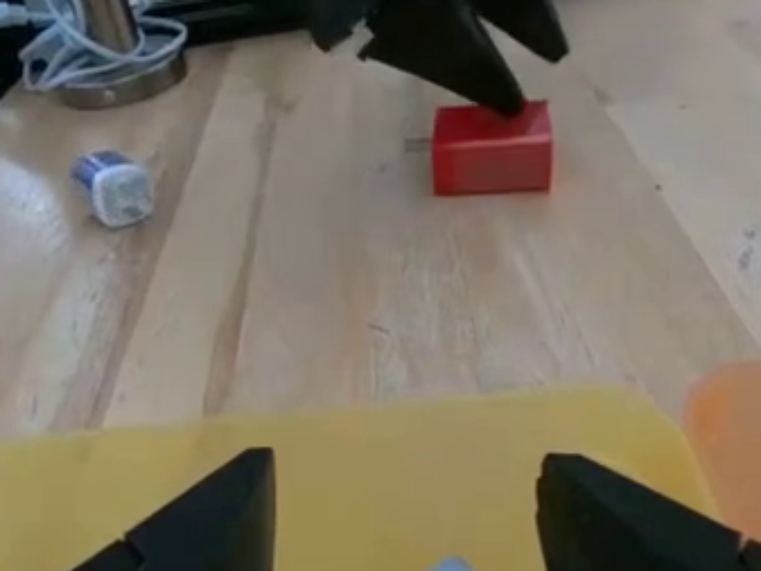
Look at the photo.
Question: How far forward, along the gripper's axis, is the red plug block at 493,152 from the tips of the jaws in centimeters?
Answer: 25.0 centimetres

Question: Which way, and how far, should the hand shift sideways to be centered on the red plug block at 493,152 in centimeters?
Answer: 6.1 centimetres to the right

